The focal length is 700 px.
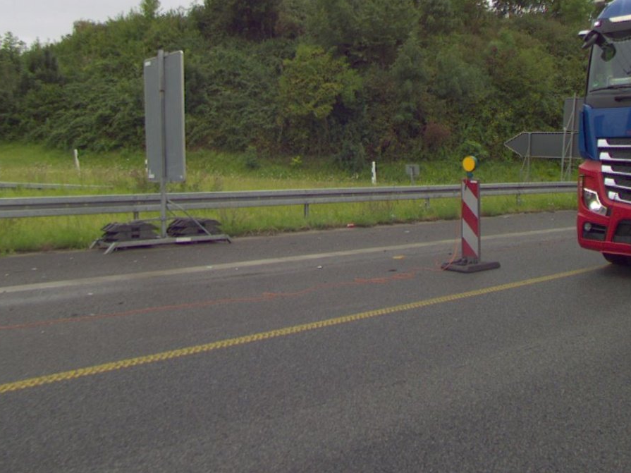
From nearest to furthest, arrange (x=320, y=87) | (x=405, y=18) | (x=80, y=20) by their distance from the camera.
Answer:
(x=320, y=87), (x=405, y=18), (x=80, y=20)

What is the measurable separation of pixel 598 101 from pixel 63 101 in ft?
142

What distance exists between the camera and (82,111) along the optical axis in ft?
147

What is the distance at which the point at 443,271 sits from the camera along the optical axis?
364 inches

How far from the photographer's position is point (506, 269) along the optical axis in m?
9.45

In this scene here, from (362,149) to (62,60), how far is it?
1098 inches

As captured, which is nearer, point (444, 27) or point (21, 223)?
point (21, 223)

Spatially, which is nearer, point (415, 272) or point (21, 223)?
point (415, 272)

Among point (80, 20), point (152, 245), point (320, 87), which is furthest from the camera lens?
point (80, 20)

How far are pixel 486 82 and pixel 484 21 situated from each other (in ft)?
45.6

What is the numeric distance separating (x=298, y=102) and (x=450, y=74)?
9.40 meters

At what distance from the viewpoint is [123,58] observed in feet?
158

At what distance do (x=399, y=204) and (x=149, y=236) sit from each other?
8293 millimetres

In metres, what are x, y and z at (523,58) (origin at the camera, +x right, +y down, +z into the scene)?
(12.37, -10.21, 41.73)

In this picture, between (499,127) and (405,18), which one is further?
(405,18)

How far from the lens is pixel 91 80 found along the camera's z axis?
46478 millimetres

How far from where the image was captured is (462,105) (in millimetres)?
42141

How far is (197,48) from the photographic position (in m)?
49.3

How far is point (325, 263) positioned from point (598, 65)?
175 inches

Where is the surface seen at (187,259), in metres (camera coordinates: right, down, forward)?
(-1.78, 0.29, 9.66)

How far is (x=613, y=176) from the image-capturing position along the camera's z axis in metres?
9.17

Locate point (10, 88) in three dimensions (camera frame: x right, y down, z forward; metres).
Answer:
(-21.07, -9.78, 46.48)

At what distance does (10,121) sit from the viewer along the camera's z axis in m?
46.5
